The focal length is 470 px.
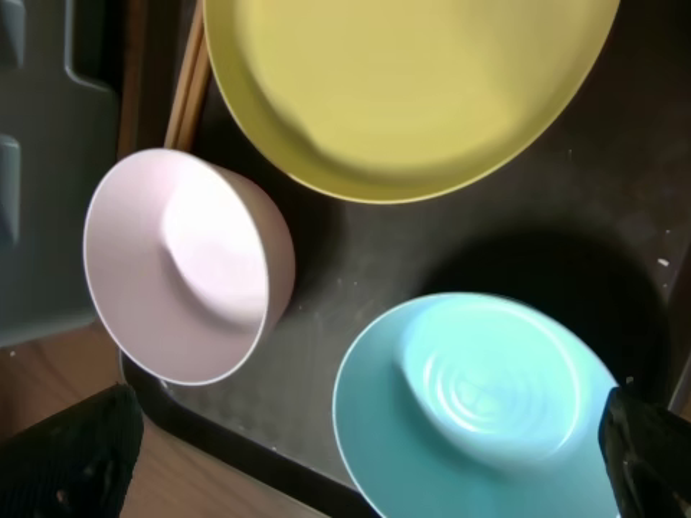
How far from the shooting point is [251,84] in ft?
0.794

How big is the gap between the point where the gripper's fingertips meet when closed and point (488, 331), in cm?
13.8

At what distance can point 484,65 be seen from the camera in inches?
7.84

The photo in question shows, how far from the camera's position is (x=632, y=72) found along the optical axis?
7.05 inches

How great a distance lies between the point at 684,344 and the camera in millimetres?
187

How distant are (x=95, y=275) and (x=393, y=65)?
0.636 ft

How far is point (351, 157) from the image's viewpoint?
0.759 ft

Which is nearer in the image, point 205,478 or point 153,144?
point 153,144

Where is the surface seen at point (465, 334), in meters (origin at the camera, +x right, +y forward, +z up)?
(0.058, 0.223, -0.036)

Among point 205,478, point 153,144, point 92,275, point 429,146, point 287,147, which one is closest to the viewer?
point 429,146

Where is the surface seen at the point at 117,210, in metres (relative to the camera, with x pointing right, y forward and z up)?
(-0.124, 0.259, 0.026)

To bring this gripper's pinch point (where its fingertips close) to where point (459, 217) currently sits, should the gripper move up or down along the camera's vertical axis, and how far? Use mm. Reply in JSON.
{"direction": "up", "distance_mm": 54}

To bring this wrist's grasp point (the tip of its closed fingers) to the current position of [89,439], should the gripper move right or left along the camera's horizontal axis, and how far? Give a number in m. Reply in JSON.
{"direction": "left", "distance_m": 0.047}

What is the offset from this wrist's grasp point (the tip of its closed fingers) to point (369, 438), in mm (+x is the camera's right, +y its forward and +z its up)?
(8, 125, -50)

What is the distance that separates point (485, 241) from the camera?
0.703ft

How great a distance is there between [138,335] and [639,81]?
272 millimetres

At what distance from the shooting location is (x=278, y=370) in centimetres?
27.6

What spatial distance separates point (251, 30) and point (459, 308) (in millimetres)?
175

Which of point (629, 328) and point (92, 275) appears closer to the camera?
point (629, 328)

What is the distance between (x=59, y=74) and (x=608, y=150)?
279 mm

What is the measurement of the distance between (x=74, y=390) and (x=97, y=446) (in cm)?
33.2

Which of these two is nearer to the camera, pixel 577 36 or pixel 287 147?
pixel 577 36

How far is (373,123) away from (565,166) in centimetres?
8.9

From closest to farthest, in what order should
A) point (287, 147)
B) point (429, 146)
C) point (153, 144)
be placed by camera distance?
point (429, 146), point (287, 147), point (153, 144)

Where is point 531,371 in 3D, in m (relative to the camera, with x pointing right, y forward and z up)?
(0.086, 0.212, -0.052)

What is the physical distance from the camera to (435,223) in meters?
0.223

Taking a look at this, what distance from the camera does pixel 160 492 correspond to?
0.343m
